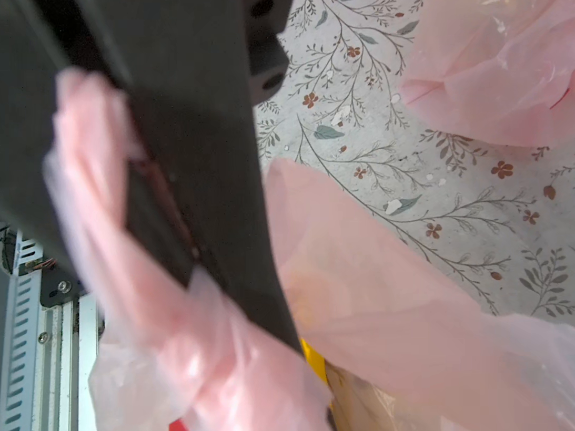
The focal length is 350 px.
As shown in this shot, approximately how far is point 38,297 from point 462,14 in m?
0.486

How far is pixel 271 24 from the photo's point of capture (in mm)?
94

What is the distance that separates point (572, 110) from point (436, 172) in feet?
0.349

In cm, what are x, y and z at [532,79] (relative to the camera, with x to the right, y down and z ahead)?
(17.3, -8.9, 24.1)

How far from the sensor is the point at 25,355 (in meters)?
0.378

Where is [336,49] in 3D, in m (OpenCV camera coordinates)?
(0.061, -0.184, 0.423)

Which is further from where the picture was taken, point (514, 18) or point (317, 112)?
point (317, 112)

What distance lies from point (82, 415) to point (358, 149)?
35.2cm

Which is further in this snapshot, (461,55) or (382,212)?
(382,212)

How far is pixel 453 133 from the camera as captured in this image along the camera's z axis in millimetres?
298

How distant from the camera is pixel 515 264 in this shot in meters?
0.267

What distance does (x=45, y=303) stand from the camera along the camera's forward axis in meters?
0.388

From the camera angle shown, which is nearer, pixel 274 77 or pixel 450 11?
pixel 274 77

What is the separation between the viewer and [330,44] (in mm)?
430

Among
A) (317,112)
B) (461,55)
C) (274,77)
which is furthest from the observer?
(317,112)

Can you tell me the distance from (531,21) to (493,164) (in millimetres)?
109

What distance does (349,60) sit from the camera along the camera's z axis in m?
0.410

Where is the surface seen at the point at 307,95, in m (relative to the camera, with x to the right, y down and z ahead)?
(0.024, -0.127, 0.407)

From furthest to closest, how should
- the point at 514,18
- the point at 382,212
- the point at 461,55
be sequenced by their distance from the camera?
the point at 382,212, the point at 461,55, the point at 514,18

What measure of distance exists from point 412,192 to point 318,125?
0.126 metres

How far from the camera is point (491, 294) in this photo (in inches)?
10.39

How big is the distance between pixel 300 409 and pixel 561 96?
0.289m

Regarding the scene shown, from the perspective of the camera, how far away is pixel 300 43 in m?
0.447
